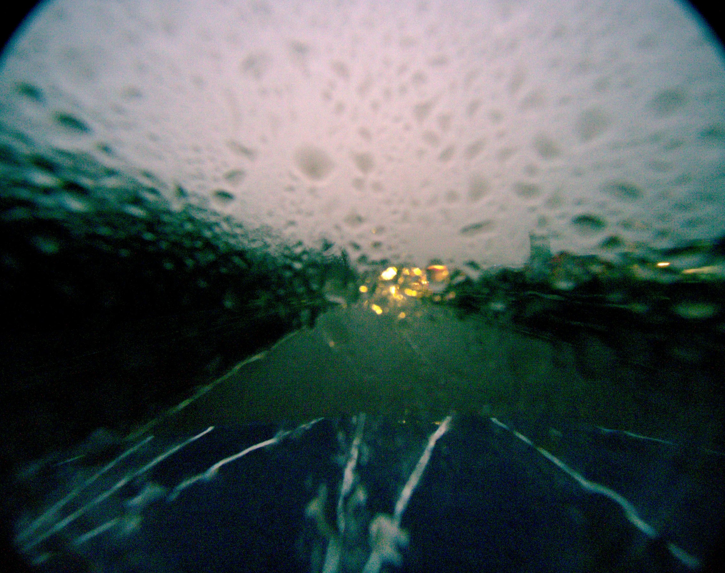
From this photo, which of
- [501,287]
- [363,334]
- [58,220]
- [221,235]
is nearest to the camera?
[363,334]

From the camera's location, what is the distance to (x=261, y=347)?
297 inches

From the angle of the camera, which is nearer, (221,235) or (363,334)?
(363,334)

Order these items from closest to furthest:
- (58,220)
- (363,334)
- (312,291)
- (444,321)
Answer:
1. (363,334)
2. (444,321)
3. (58,220)
4. (312,291)

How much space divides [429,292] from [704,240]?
300 feet

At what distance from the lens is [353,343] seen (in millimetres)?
7723

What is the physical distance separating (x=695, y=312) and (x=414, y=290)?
123ft

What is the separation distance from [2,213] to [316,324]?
2823cm

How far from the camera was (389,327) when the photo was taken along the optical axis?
10.4 m

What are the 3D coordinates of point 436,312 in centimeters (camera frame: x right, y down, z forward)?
(448, 141, 1577)

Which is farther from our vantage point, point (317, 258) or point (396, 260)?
point (317, 258)

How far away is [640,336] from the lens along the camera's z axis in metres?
5.41

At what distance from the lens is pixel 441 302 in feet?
72.0

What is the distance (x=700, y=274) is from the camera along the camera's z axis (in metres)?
33.6

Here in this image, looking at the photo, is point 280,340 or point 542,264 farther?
point 542,264

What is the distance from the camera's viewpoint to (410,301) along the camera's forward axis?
85.5 ft

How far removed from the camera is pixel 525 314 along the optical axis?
30.8 ft

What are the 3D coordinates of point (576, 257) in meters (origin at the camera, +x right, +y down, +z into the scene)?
(50.21, -7.43, 60.17)

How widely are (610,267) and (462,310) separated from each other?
66.6 m

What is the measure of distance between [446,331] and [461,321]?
2.46 meters

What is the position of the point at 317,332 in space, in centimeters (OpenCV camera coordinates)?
(-177, 162, 965)

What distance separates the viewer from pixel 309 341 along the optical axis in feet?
26.7

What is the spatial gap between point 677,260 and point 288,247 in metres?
77.4
